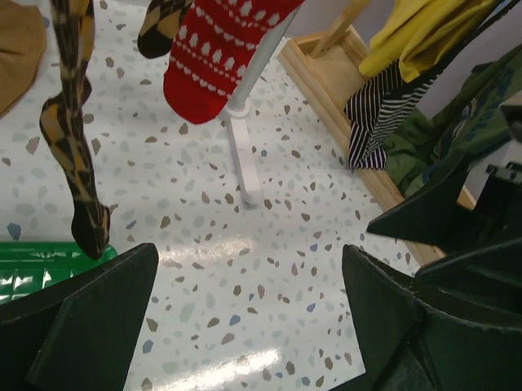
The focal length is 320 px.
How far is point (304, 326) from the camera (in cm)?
50.7
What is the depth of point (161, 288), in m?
0.430
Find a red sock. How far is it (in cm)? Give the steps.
Location: (222, 32)
Edge pixels: (186, 16), (248, 62)
Size in the image = sqrt((248 - 186)^2 + (62 - 16)^2) = 77 px
Real size: about 7.1 cm
Distance = focal length * real size / size in the image = 320 * 7.1 / 77 = 29.5 cm
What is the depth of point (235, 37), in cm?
29.5
